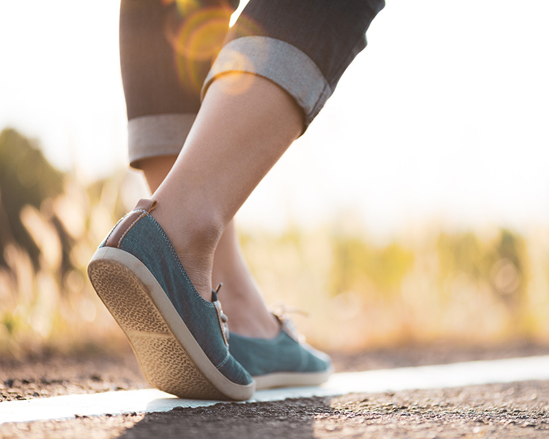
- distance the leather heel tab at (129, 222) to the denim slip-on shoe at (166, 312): 10.2 cm
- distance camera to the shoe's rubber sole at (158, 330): 87.7 cm
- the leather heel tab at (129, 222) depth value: 87.2 cm
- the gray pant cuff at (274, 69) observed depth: 88.8 cm
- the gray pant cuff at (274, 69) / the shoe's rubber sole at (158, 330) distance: 30.4 cm
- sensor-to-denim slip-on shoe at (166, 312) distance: 86.3 cm
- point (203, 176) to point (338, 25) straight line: 22.1 cm
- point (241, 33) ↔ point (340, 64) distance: 11.4 cm
